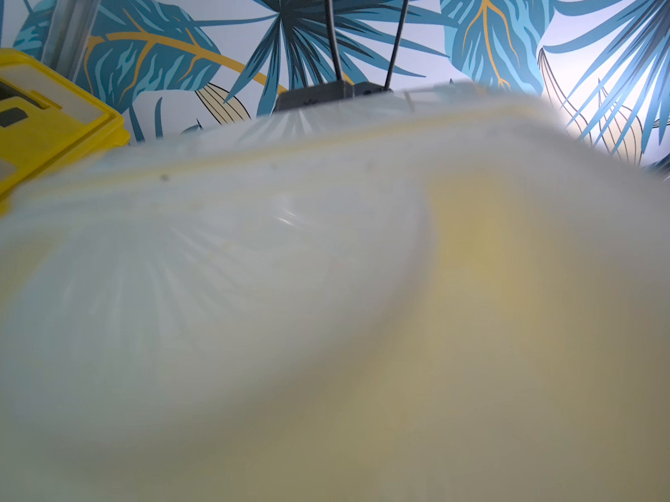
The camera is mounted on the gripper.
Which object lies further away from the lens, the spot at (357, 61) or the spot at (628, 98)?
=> The spot at (628, 98), I'd say.
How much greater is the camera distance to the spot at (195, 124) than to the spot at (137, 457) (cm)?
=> 44.6 cm.
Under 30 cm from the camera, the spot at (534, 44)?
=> no
